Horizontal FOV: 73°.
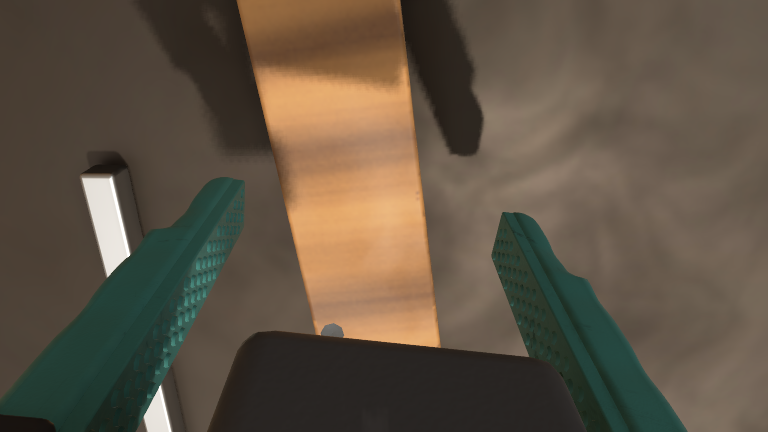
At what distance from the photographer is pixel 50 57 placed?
19.4 centimetres

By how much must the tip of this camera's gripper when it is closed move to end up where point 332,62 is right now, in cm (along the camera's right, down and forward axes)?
(-1.3, -5.0, -0.2)

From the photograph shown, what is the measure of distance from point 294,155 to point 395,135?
35 millimetres

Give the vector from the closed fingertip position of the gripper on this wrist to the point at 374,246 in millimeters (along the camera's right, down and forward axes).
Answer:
(0, 10, 26)

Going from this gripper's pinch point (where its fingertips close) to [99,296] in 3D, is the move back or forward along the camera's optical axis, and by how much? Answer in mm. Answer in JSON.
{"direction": "back", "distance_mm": 68}

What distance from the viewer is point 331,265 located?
198 mm

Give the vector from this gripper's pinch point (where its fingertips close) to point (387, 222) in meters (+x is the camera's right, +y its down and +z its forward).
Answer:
(0.005, 0.001, 0.022)

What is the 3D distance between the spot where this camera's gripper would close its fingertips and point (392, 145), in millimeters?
27

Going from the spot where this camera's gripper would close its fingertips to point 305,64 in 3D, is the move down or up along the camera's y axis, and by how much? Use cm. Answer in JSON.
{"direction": "up", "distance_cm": 4.9}

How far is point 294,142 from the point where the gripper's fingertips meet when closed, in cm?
3.9

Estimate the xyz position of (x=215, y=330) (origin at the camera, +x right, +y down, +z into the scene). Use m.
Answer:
(-0.079, 0.054, 0.245)

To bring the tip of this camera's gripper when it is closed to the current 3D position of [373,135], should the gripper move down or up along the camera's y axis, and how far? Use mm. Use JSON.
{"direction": "up", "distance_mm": 28}

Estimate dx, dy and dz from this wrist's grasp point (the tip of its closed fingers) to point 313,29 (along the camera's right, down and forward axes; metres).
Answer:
(-0.018, -0.059, -0.006)

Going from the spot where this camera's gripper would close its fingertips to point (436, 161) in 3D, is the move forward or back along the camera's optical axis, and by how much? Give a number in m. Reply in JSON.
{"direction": "forward", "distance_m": 0.039}

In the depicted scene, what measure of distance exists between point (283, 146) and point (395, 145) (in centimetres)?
3.8

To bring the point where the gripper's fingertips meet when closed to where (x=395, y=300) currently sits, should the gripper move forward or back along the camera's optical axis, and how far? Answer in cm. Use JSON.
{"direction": "forward", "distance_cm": 3.6}

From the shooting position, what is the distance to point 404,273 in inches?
7.83

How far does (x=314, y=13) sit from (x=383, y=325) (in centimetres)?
11.8

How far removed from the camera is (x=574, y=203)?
8.39 inches

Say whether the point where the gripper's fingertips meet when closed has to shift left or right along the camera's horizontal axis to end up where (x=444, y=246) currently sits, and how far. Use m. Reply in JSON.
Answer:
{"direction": "right", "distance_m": 0.029}
